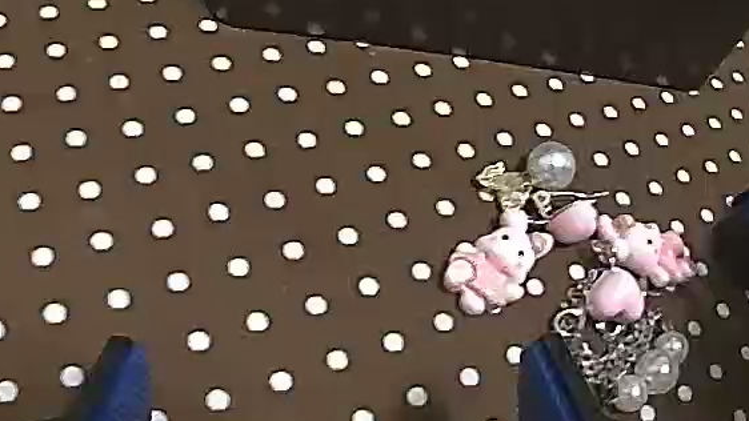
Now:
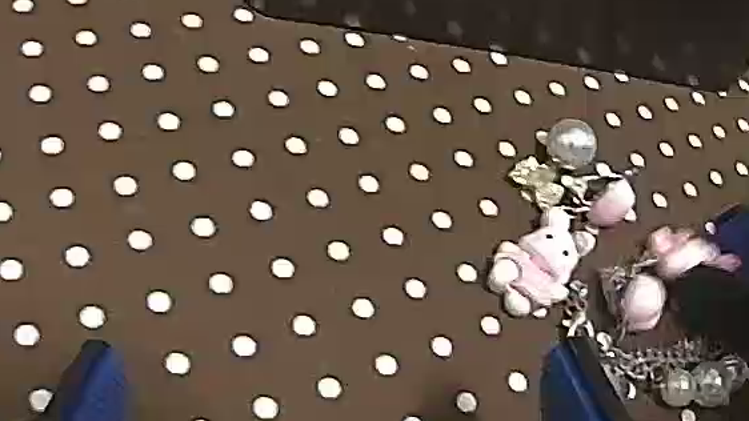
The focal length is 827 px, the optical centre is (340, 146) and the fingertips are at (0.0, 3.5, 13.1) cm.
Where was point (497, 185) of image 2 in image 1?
[456, 186]
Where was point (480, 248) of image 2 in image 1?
[437, 248]
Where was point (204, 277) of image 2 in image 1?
[167, 276]
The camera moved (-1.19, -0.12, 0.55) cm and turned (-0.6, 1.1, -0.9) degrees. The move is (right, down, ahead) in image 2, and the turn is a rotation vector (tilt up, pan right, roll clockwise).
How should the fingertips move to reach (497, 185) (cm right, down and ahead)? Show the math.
Same point in image 1: (456, 186)
Lens distortion: small
Corrected for the turn = (456, 186) rotated by (0.6, -1.1, 0.9) degrees = (439, 179)
Disparity in x = 439 - 497 = -58 px
Pixels from centre = 439 - 340 = 99 px
Depth = (focal length * move right - pixels from centre * move ahead) / disparity = (827 * (-1.19) - 99 * 0.55) / (-58) = (-984.13 - 54.45) / (-58) = -1038.58 / (-58) = 17.9 cm
Right of the camera = (x - centre x) * depth / focal length = (497 - 340) * 17.9 / 827 = 3.4 cm
Down from the camera = (y - centre y) * depth / focal length = (185 - 146) * 17.9 / 827 = 0.8 cm
From the fingertips = (right, down, depth) - fingertips = (3.4, 0.8, 17.9) - (0.0, 3.5, 13.1) = (3.4, -2.7, 4.8) cm
Would the fingertips close on that exact spot? no
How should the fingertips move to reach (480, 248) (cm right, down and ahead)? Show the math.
Same point in image 1: (437, 248)
Lens distortion: small
Corrected for the turn = (437, 248) rotated by (0.6, -1.1, 0.9) degrees = (419, 240)
Disparity in x = 419 - 480 = -61 px
Pixels from centre = 419 - 340 = 79 px
Depth = (focal length * move right - pixels from centre * move ahead) / disparity = (827 * (-1.19) - 79 * 0.55) / (-61) = (-984.13 - 43.45) / (-61) = -1027.58 / (-61) = 16.8 cm
Right of the camera = (x - centre x) * depth / focal length = (480 - 340) * 16.8 / 827 = 2.8 cm
Down from the camera = (y - centre y) * depth / focal length = (248 - 146) * 16.8 / 827 = 2.1 cm
From the fingertips = (right, down, depth) - fingertips = (2.8, 2.1, 16.8) - (0.0, 3.5, 13.1) = (2.8, -1.4, 3.7) cm
Would the fingertips close on that exact spot? no
